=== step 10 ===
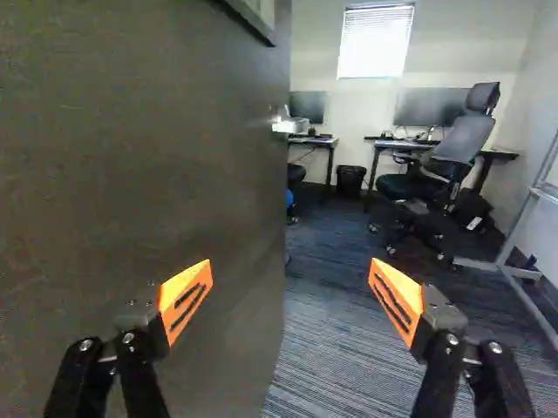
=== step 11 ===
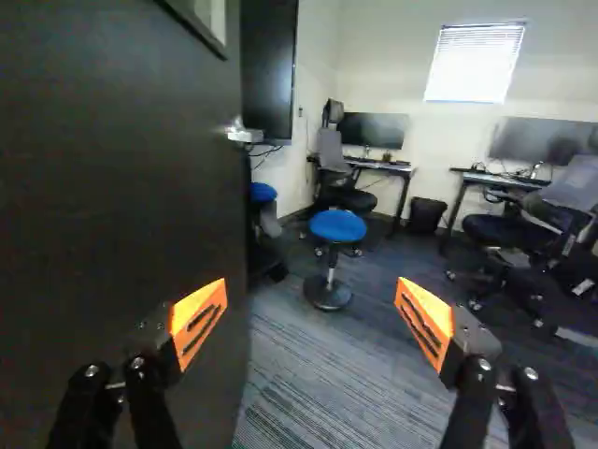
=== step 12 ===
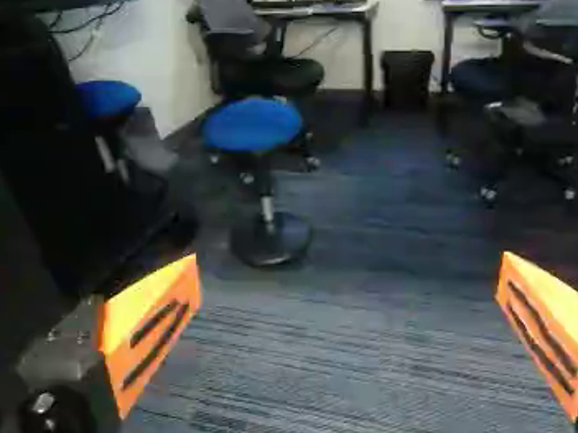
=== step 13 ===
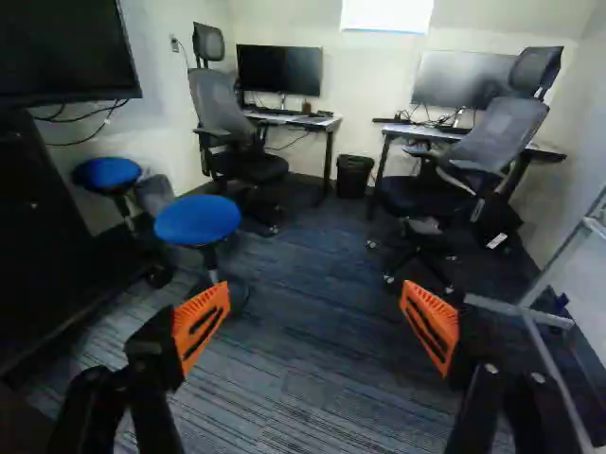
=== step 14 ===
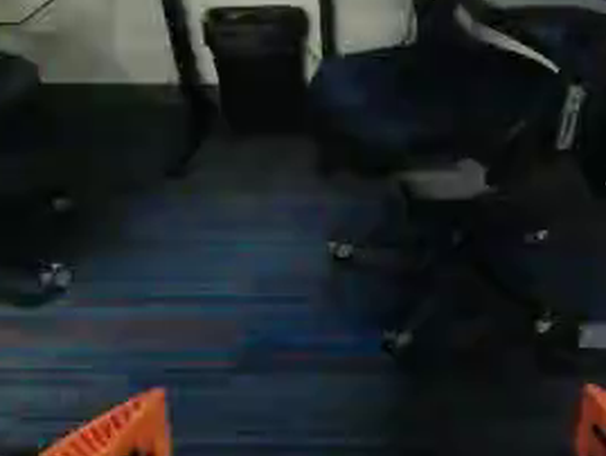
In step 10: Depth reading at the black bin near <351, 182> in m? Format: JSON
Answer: {"estimate_m": 2.77}
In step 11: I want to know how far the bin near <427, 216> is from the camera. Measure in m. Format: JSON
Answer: {"estimate_m": 2.57}
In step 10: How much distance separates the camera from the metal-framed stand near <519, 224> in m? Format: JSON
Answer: {"estimate_m": 1.29}
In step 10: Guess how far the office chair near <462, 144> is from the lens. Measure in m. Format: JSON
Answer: {"estimate_m": 1.49}
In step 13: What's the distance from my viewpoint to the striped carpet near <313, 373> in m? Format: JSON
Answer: {"estimate_m": 0.97}
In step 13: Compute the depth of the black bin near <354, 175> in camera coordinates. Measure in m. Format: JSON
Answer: {"estimate_m": 2.33}
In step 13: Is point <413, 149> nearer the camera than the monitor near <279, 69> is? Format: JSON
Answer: {"estimate": true}
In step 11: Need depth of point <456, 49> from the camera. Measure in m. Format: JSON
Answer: {"estimate_m": 2.15}
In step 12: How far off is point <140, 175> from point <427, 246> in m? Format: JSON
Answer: {"estimate_m": 1.51}
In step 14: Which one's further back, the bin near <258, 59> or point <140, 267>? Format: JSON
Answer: {"estimate": "bin near <258, 59>"}
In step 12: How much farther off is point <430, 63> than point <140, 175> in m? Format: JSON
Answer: {"estimate_m": 0.48}
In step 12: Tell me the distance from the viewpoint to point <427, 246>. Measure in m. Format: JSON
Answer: {"estimate_m": 1.53}
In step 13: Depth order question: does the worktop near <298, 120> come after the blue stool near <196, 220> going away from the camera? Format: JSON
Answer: {"estimate": true}
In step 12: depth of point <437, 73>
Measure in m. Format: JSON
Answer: {"estimate_m": 2.79}
